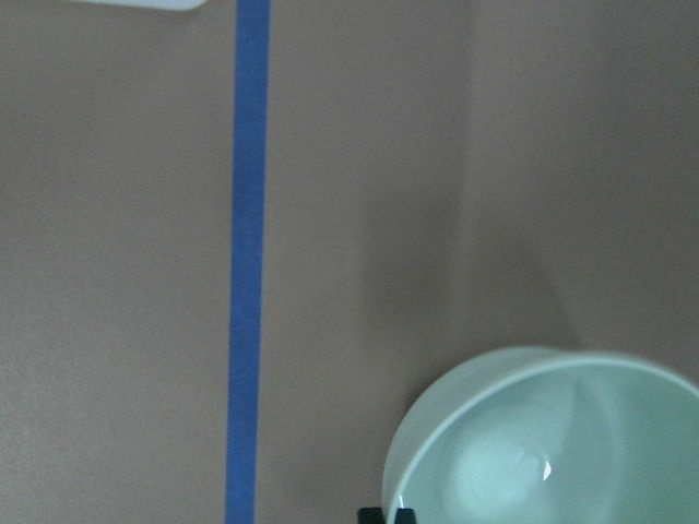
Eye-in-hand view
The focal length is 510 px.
Prompt: Who is nearer to the camera, the spot at (494, 457) or the spot at (122, 190)?
[A] the spot at (494, 457)
[B] the spot at (122, 190)
Response: B

Prompt: How much is the distance from the spot at (395, 24) to the spot at (494, 457)?
[A] 6.2 inches
[B] 3.3 inches
Response: A

Prompt: How far away does the spot at (272, 355) sit from the point where this was shot?
[A] 7.0 inches
[B] 15.1 inches
[C] 3.2 inches
Response: A

Prompt: What's the range from the camera to the spot at (111, 73)?
[A] 13.4 inches
[B] 28.6 inches
[C] 2.9 inches
[D] 6.3 inches
Response: D

Prompt: How far apart, point to point, are the spot at (175, 190) and the spot at (111, 73)?
[A] 1.6 inches
[B] 0.9 inches
Response: A

